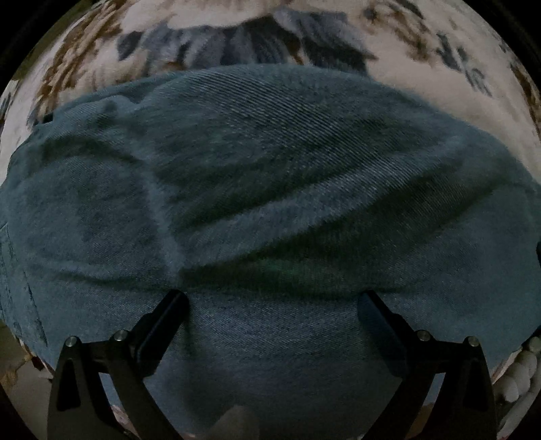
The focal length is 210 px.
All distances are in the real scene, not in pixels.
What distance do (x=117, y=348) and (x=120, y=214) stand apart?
0.065 metres

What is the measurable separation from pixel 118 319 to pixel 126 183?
78mm

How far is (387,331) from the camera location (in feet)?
0.232

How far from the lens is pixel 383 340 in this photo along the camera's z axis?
0.072 meters

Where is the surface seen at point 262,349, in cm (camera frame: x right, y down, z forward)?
(-0.5, 5.9, 9.0)

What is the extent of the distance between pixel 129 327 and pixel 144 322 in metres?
0.032

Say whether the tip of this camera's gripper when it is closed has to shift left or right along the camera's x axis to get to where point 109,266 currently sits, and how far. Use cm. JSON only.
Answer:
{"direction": "left", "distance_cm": 9.1}

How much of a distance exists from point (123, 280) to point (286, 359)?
9.7 cm

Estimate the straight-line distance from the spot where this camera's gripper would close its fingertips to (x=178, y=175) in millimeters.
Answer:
87

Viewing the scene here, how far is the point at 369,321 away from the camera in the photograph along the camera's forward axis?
0.284ft

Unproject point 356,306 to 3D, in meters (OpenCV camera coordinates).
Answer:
(0.044, 0.041, 0.097)

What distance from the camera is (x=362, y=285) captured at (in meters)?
0.092

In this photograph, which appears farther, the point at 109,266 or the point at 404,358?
the point at 109,266

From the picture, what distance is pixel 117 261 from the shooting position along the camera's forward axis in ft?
0.290

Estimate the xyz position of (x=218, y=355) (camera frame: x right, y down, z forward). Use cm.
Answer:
(-2.8, 6.6, 9.1)

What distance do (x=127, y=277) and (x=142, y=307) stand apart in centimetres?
1.8

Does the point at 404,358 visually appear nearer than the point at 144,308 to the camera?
Yes

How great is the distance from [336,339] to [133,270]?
11.1 centimetres

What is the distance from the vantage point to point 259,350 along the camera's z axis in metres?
0.090

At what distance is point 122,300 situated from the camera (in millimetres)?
90

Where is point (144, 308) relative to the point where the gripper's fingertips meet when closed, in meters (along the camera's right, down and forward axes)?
(-0.069, 0.009, -0.040)

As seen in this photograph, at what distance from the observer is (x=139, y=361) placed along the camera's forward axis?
0.051m

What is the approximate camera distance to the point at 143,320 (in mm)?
73
